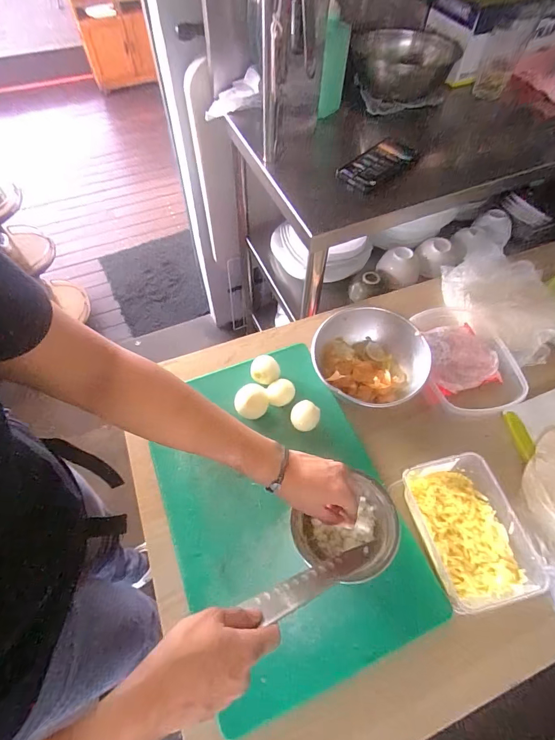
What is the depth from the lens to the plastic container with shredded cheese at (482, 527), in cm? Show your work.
Opposite edges: (440, 459), (507, 605)
Real size parallel to the image plane ≈ 21.2 cm
Size in the image = √((507 - 440)² + (605 - 459)²) = 161 px
Focal length ≈ 370 px
Depth = focal length · real size / size in the image = 370 · 21.2 / 161 = 48.7 cm
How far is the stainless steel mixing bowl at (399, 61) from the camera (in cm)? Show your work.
Opposite edges: (351, 54), (462, 54)
Real size parallel to the image plane ≈ 25.5 cm
Size in the image = 462 - 351 = 111 px
Depth = focal length · real size / size in the image = 370 · 25.5 / 111 = 85.0 cm
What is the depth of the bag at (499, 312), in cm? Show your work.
Opposite edges: (445, 267), (549, 348)
Real size parallel to the image plane ≈ 25.0 cm
Size in the image = √((549 - 445)² + (348 - 267)²) = 132 px
Depth = focal length · real size / size in the image = 370 · 25.0 / 132 = 70.1 cm
